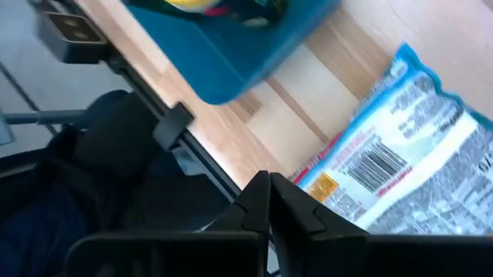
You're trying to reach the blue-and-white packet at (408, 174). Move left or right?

right

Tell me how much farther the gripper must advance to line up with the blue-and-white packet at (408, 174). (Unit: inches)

1.6 in

